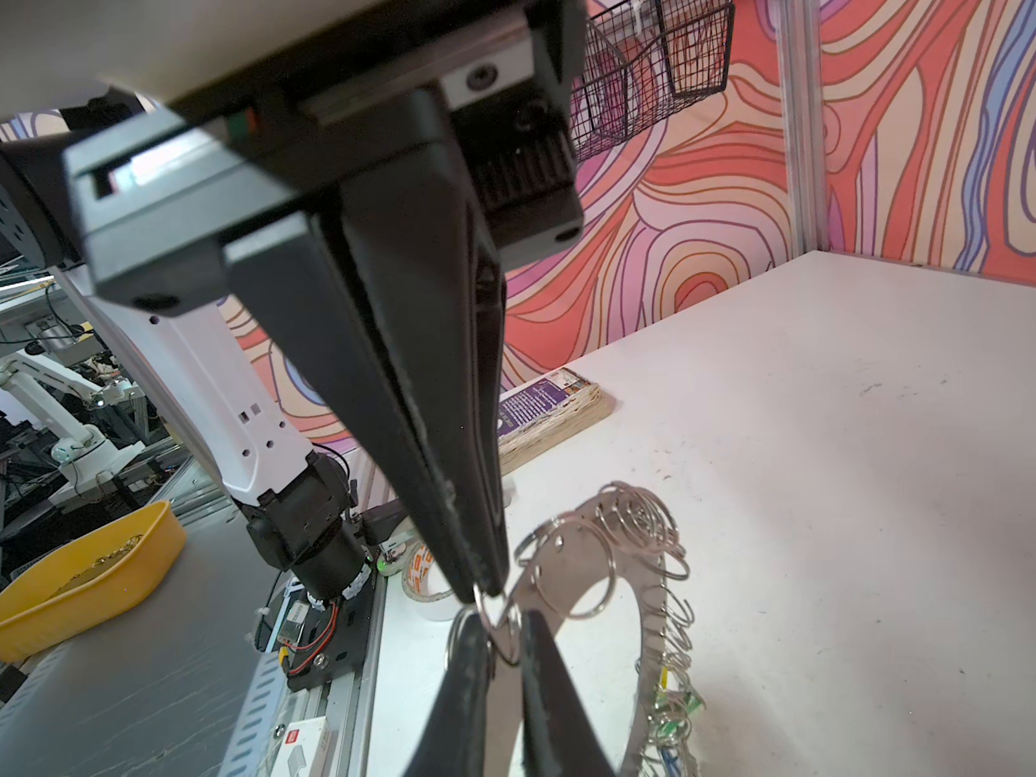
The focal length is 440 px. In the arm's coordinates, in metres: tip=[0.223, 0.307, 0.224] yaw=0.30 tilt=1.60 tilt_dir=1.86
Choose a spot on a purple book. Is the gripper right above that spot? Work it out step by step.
Purple book: at (550, 416)
Going straight down, the gripper lands: below the picture
Gap right in the picture ≈ 0.001 m
Gap up in the picture ≈ 0.400 m
Picture right, in the arm's axes = (cos(yaw), sin(yaw)) = (cos(0.30), sin(0.30)) = (0.955, 0.296)
Picture up, in the arm's axes = (-sin(yaw), cos(yaw)) = (-0.296, 0.955)
Move = gap right × picture right + gap up × picture up = 0.001 × (0.955, 0.296) + 0.400 × (-0.296, 0.955) = (-0.117, 0.382) m
Target = tip + move = (0.223, 0.307) + (-0.117, 0.382) = (0.106, 0.689) m
Distance to move = √((-0.117)² + 0.382²) = 0.400 m
Lined up (within 0.02 m)? 0.400 ≥ 0.02, so no
